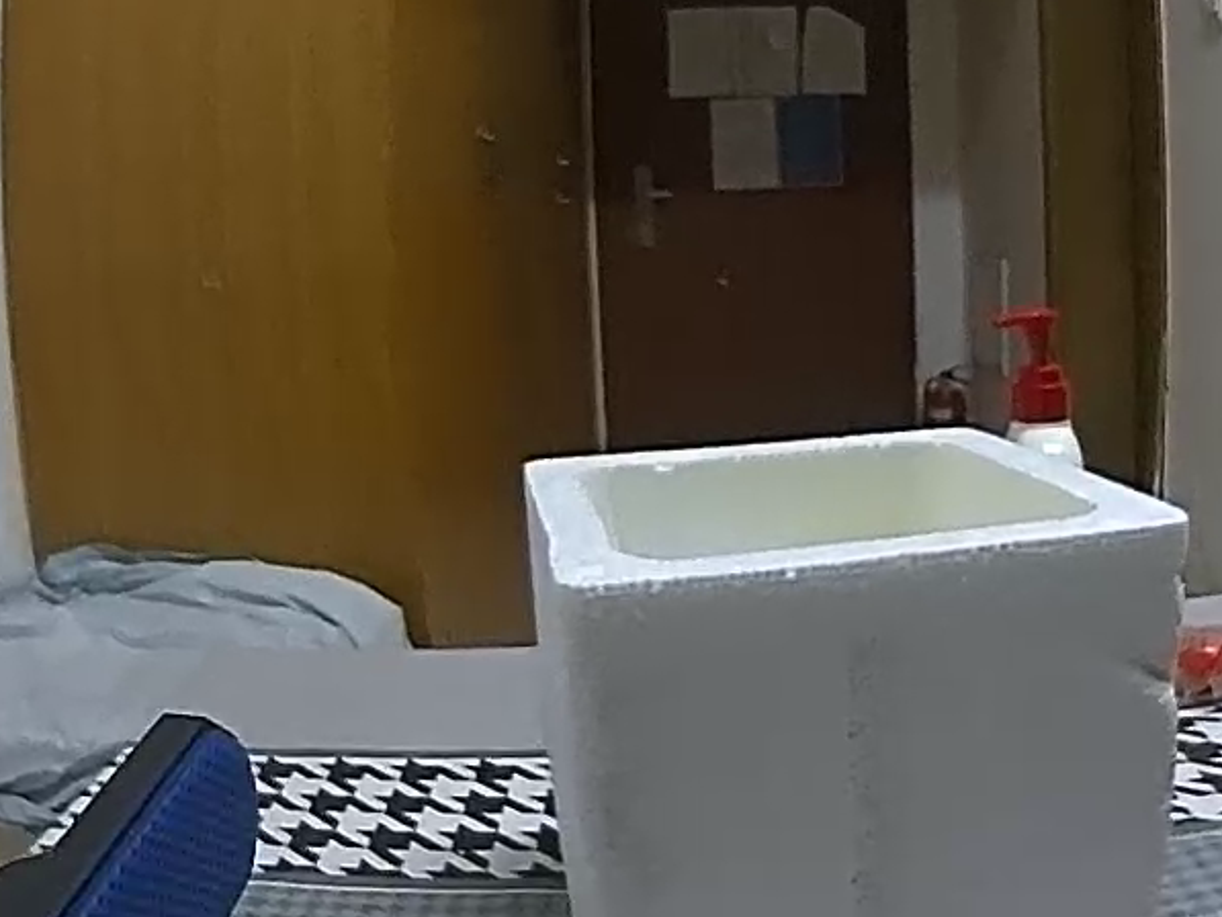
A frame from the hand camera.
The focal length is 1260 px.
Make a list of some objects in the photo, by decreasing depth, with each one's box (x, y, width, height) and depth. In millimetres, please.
white paper sheet: [708, 98, 74, 94]; 4075 mm
white paper sheet: [796, 6, 74, 90]; 4055 mm
white paper sheet: [665, 6, 135, 94]; 4040 mm

